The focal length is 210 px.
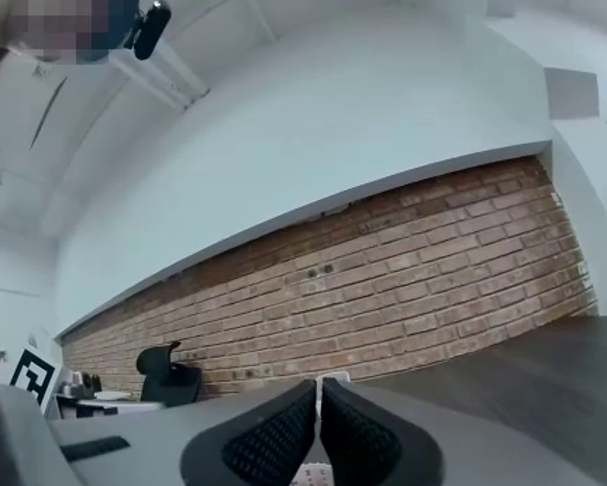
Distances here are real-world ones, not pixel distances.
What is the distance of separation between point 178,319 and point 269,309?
2.100 feet

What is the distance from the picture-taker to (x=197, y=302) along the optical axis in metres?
1.077

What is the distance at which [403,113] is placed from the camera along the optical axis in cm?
79.5

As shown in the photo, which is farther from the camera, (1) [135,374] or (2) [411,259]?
(1) [135,374]

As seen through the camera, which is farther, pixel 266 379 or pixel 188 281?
pixel 188 281

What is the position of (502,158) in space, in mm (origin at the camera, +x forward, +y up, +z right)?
(645, 382, 791)

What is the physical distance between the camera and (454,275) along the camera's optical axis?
65.4cm

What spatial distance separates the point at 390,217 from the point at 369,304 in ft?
1.181

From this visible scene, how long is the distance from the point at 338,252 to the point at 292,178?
1.204 feet

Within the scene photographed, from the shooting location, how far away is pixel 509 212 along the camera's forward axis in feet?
2.077

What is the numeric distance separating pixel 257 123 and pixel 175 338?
129.7 cm

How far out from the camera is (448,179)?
77.0 cm

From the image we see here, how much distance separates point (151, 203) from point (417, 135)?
1.604 meters

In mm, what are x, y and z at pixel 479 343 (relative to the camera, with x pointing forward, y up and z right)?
(540, -332, 612)

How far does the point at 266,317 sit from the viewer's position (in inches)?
34.90

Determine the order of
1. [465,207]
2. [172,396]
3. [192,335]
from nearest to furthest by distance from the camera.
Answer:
1. [465,207]
2. [172,396]
3. [192,335]

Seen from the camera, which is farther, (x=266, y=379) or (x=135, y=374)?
(x=135, y=374)

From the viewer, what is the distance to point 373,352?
0.675 metres

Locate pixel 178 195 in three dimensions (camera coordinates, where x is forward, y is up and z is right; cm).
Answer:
(120.9, 30.2, -75.3)

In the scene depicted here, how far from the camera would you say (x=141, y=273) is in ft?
3.802

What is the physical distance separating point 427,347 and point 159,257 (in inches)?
54.56

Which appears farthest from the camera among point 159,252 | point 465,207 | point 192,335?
point 159,252

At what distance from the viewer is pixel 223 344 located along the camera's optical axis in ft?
3.065
